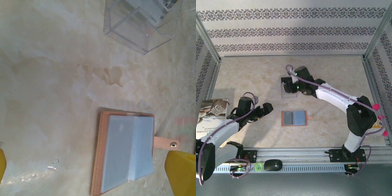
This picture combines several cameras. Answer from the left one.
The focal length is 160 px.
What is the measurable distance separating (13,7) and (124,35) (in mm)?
151

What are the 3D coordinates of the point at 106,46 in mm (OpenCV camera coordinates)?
(11, -65, 204)

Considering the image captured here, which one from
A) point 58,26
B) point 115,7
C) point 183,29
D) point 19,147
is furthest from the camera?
point 183,29

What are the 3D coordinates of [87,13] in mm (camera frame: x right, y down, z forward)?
(-12, -93, 177)

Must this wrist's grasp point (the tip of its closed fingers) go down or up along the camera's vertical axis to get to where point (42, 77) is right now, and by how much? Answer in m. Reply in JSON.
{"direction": "up", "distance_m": 0.053}

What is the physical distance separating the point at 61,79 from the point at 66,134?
0.179 feet

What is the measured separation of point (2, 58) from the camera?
11.4cm

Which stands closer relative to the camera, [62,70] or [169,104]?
[62,70]

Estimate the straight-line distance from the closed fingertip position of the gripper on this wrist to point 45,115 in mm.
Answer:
66

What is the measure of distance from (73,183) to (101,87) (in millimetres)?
112

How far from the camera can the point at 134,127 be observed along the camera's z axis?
0.798 ft

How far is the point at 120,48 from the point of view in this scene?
0.743 ft

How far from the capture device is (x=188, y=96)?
0.49 meters

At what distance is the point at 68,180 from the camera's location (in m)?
0.16

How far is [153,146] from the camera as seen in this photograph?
0.988 ft

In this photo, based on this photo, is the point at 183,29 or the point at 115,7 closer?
the point at 115,7

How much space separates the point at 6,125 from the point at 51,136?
43 mm

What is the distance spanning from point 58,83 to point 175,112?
34.6 cm

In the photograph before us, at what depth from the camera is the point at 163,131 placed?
1.164ft

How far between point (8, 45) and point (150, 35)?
9.46 inches

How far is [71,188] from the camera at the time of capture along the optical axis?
16.8cm

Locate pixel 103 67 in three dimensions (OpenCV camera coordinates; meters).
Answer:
(0.006, -0.038, 0.200)

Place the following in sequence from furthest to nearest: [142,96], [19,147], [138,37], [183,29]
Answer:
[183,29]
[142,96]
[138,37]
[19,147]

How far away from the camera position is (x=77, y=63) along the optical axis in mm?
169

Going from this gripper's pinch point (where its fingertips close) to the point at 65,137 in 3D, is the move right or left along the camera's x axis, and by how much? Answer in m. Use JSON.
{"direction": "left", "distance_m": 0.025}

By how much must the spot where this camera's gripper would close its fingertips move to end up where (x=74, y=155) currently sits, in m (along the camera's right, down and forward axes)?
(-0.018, 0.027, 0.076)

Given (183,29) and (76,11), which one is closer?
(76,11)
